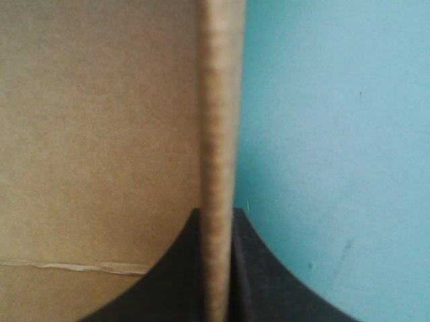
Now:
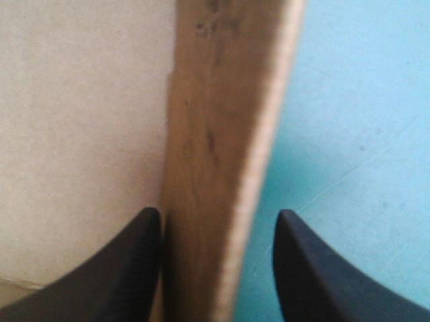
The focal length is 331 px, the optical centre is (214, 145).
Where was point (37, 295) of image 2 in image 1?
on the gripper
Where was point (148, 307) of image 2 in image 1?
on the gripper
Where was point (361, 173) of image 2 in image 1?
[256, 158]
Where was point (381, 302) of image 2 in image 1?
on the gripper
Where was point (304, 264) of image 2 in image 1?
on the gripper
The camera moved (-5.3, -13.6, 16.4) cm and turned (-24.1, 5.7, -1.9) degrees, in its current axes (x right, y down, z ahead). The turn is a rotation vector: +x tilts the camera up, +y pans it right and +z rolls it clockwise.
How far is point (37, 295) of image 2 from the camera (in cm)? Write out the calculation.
Same point in image 1: it moves with the camera, so can't triangulate
Depth ≈ 6.7 cm
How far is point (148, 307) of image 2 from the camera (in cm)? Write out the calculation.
Same point in image 1: it moves with the camera, so can't triangulate
Depth ≈ 10.4 cm
